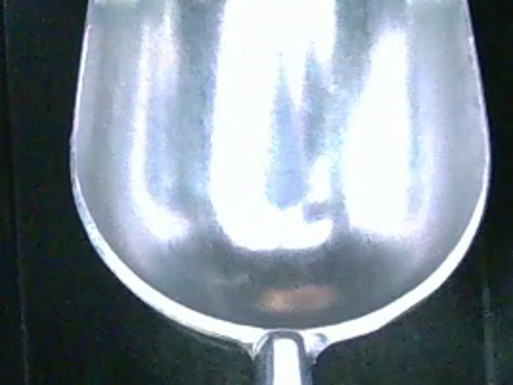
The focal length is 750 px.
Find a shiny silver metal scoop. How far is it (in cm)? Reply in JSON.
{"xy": [282, 133], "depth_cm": 11.5}
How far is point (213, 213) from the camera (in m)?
0.109
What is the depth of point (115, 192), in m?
0.104
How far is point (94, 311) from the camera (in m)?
0.156
